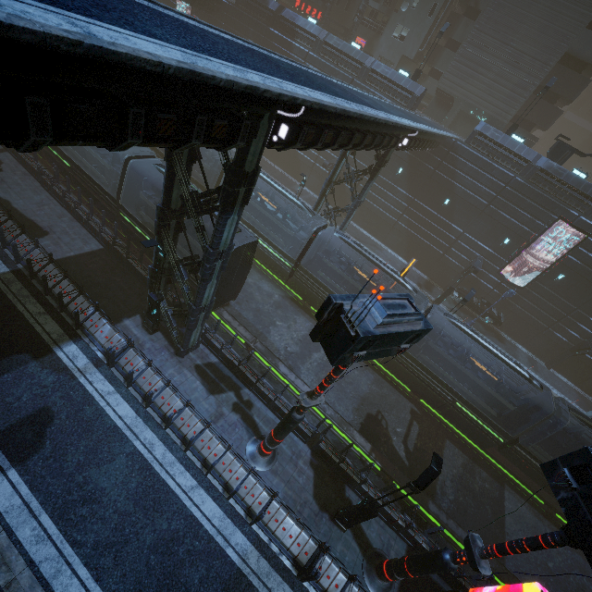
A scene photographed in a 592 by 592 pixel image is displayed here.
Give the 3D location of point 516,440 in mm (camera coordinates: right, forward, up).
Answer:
(12682, 17016, -8322)

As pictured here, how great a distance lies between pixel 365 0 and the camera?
116 feet

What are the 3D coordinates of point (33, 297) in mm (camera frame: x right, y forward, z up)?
(-11891, 13422, -63)

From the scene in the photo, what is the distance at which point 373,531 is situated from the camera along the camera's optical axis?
12.4 m

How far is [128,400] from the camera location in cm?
1209

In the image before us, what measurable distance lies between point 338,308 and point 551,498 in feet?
73.9

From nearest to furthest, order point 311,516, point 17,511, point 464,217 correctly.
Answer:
point 17,511 → point 311,516 → point 464,217

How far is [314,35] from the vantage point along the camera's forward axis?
30.6m

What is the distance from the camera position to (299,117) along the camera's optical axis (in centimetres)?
814

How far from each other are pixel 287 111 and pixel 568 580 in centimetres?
2618

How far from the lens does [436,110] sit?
36.7 meters

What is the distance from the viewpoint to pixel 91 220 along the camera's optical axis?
17.1m

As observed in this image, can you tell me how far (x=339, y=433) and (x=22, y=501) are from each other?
12.8 metres

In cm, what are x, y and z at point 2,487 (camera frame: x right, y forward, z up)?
(-893, 900, -581)

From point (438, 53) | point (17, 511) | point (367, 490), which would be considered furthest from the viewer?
point (438, 53)

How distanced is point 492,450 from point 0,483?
24265mm

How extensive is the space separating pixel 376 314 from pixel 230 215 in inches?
227

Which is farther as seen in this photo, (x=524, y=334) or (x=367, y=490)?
(x=524, y=334)

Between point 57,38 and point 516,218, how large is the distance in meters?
33.2

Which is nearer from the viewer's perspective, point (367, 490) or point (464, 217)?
point (367, 490)

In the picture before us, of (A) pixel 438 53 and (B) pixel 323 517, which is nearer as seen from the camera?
(B) pixel 323 517

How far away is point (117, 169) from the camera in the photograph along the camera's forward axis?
1736cm

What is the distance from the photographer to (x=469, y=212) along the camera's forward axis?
28.9 m
